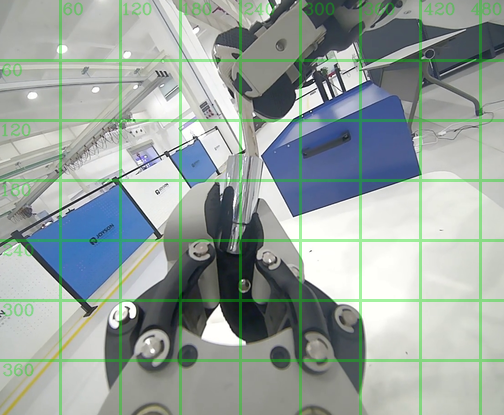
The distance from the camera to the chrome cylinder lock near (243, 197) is 0.12 meters.
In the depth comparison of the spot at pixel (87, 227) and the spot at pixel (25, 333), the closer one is the spot at pixel (25, 333).
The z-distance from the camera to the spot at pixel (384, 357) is 0.28 meters.
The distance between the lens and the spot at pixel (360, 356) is 0.07 meters.
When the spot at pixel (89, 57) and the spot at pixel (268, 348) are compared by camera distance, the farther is the spot at pixel (89, 57).
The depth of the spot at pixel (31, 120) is 4.18 meters.
